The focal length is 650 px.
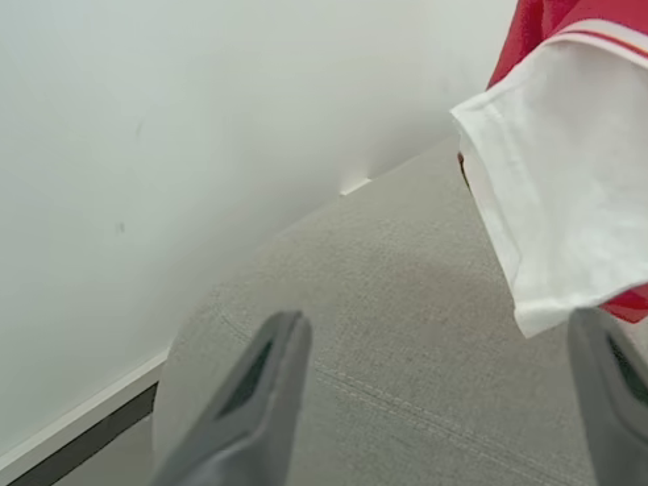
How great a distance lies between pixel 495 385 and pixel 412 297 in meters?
0.10

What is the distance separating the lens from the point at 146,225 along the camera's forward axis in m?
0.72

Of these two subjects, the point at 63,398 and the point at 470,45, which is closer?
the point at 63,398

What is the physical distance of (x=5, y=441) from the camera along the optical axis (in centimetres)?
65.3

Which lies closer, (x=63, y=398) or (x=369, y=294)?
(x=369, y=294)

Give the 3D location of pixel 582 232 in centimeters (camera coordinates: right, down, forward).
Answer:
(10.6, -0.5, 25.3)

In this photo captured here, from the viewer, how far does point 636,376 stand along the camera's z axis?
0.270 feet

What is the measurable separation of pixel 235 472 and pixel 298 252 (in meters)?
0.44

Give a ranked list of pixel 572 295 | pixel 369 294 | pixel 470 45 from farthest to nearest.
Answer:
pixel 470 45 → pixel 369 294 → pixel 572 295

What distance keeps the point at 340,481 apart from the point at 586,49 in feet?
0.95

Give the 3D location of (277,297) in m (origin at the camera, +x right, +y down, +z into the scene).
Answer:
(-0.033, 0.040, 0.478)

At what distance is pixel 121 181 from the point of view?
0.67 meters

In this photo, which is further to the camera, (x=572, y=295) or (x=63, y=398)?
(x=63, y=398)

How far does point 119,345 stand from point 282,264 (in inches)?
12.44

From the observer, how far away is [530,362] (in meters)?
0.40

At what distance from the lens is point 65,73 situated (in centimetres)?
58.4

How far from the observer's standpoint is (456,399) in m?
0.39

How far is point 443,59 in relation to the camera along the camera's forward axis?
121.1 cm

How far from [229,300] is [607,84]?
0.32 metres

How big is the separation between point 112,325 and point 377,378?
40.4 cm

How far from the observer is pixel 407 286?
1.542ft

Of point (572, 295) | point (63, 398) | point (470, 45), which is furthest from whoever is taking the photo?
point (470, 45)

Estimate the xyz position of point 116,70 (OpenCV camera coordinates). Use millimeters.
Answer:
(-185, -156, 625)
